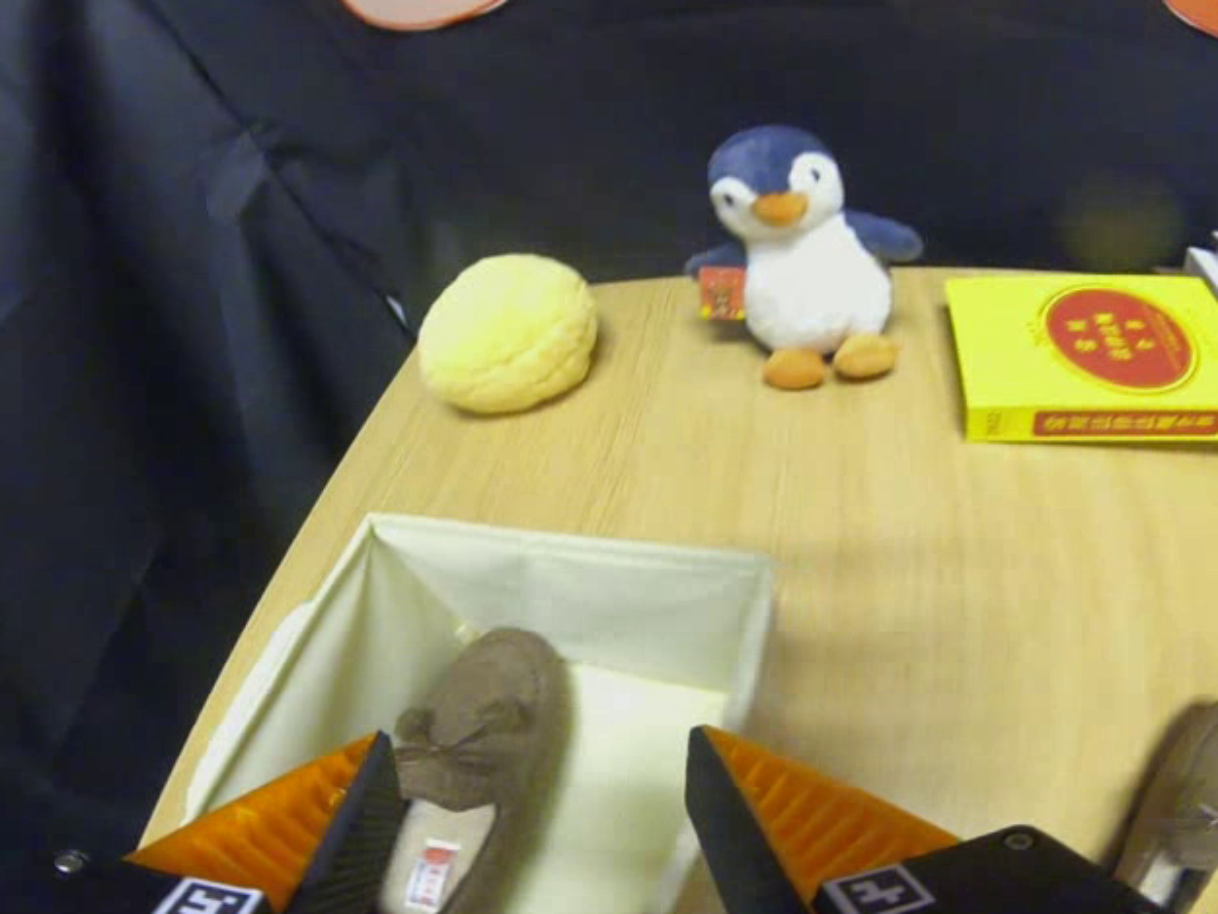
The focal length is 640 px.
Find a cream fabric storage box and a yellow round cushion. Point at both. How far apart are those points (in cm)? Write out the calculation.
Cream fabric storage box: at (618, 587), depth ≈ 25.8 cm
Yellow round cushion: at (507, 330), depth ≈ 49.3 cm
Gap in the image plane ≈ 19.8 cm
Depth gap = 49.3 − 25.8 = 23.5 cm
Straight-line distance = √(gap in the image plane² + depth gap²) = √(19.8² + 23.5²) = 30.7 cm
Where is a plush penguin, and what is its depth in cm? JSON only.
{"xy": [803, 256], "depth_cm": 41.2}
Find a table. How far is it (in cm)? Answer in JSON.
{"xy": [930, 577], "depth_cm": 33.5}
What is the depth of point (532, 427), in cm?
55.3
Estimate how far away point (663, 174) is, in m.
0.632
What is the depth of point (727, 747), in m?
0.130
